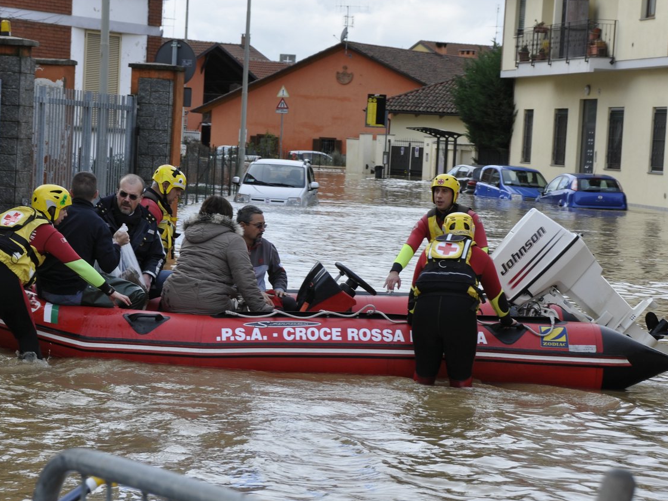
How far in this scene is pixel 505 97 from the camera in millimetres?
43651

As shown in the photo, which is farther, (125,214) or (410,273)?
(410,273)

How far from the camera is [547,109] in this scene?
4041 centimetres

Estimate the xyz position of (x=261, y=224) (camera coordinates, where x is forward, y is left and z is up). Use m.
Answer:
(9.37, 0.65, 0.23)

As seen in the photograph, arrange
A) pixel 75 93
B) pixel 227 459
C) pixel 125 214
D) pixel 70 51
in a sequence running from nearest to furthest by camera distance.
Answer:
pixel 227 459
pixel 125 214
pixel 75 93
pixel 70 51

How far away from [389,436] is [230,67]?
2700 inches

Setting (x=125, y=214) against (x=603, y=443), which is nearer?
(x=603, y=443)

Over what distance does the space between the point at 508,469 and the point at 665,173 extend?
94.6 feet

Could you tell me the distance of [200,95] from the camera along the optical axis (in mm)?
71287

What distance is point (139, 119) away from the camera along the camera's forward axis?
17.0m

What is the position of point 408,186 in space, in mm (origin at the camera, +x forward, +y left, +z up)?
(46822, -3310, 2865)

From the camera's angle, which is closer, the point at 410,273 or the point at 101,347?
the point at 101,347

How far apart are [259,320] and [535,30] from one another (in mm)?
32980

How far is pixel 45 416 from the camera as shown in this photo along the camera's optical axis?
6847 millimetres

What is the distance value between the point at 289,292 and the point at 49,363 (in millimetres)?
2756

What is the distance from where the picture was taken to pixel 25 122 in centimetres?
1375

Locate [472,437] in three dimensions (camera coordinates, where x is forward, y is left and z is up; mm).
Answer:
(6996, -913, -1232)

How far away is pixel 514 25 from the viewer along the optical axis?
42.3m

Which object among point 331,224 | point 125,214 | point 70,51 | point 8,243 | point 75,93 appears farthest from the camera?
point 70,51

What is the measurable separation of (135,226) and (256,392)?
257cm

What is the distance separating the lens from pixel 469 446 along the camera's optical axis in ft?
22.2

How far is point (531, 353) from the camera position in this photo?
28.3ft

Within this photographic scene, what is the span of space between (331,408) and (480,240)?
2435 mm
